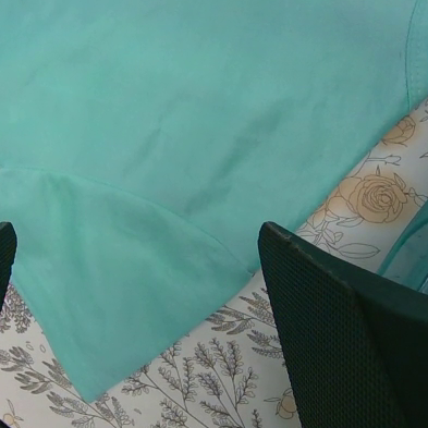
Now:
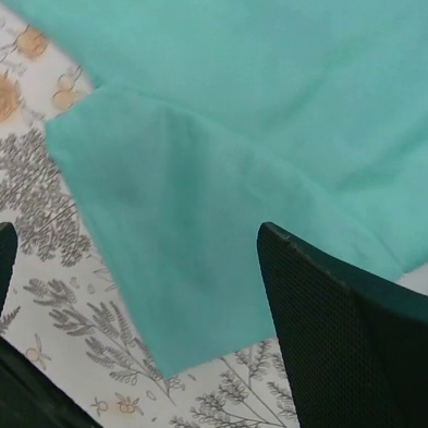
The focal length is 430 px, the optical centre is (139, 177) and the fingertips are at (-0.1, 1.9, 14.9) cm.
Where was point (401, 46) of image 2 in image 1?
[207, 92]
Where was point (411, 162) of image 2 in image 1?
[235, 179]
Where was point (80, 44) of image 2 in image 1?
out of view
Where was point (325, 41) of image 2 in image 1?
[154, 101]
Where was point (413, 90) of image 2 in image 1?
[222, 123]
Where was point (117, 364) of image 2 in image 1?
[75, 412]
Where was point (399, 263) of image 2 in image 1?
[243, 265]
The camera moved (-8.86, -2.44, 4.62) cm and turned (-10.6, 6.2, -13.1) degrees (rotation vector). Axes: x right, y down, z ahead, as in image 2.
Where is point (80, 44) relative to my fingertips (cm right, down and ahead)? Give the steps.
Match in image 1: out of view, so can't triangulate
Depth ≈ 24.4 cm
Right of the camera = (x - centre x) · depth / focal length = (80 - 139) · 24.4 / 430 = -3.3 cm
Down from the camera = (y - centre y) · depth / focal length = (44 - 177) · 24.4 / 430 = -7.5 cm
Offset = (right, down, depth) - fingertips = (-3.3, -7.5, 24.4) - (-0.1, 1.9, 14.9) = (-3.2, -9.4, 9.5) cm
Between the fingers? no
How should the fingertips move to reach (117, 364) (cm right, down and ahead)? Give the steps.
Match in image 1: (75, 412)
Lens distortion: small
Corrected for the turn = (75, 412) rotated by (10.6, -6.2, 13.1) degrees = (-7, 298)
Parallax in x = -7 - 117 = -124 px
Pixels from centre = -7 - 139 = -146 px
Depth = (focal length · move right - pixels from centre · move ahead) / parallax = (430 · (-8.86) - (-146) · 4.62) / (-124) = (-3809.8 - (-674.52)) / (-124) = -3135.28 / (-124) = 25.3 cm
Right of the camera = (x - centre x) · depth / focal length = (117 - 139) · 25.3 / 430 = -1.3 cm
Down from the camera = (y - centre y) · depth / focal length = (364 - 177) · 25.3 / 430 = 11.0 cm
Offset = (right, down, depth) - fingertips = (-1.3, 11.0, 25.3) - (-0.1, 1.9, 14.9) = (-1.2, 9.1, 10.4) cm
Between the fingers? no
